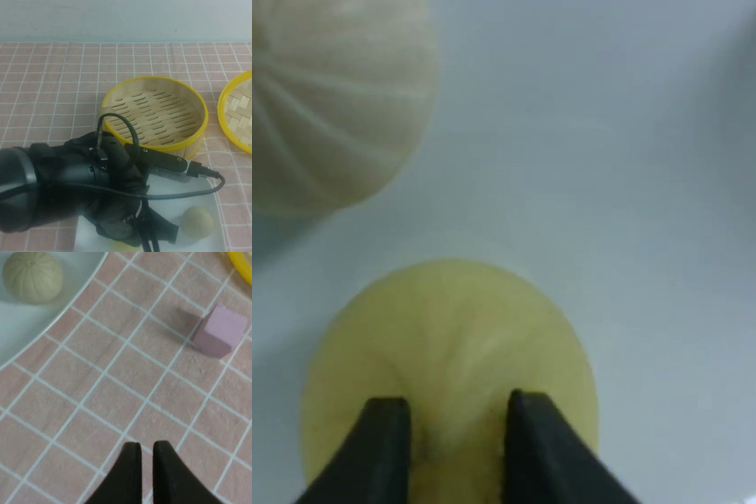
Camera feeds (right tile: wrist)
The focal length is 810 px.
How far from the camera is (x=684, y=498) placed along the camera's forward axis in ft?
0.555

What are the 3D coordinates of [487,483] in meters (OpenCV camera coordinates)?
(-0.002, 0.031, 0.108)

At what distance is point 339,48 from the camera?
11.4 cm

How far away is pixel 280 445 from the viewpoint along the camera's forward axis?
158mm

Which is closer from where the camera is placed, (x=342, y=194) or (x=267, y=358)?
(x=342, y=194)

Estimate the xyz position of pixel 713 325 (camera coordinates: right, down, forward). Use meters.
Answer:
(0.041, 0.015, 0.166)

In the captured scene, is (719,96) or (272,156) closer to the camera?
(272,156)

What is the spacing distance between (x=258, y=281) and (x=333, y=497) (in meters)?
0.078

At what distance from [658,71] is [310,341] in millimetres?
85

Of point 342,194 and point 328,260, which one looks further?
point 328,260

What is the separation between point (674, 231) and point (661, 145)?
17mm

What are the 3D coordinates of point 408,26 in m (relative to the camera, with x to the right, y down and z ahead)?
(-0.015, -0.035, 0.123)

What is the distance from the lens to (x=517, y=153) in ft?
0.516

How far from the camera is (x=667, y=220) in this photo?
0.162m

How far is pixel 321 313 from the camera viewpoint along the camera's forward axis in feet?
0.513

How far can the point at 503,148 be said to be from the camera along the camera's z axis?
0.157m

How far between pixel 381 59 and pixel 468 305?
0.126ft

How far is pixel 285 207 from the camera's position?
12.5 cm

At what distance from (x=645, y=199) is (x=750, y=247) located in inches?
0.90

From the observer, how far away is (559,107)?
0.157 metres

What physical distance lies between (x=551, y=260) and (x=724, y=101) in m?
0.045
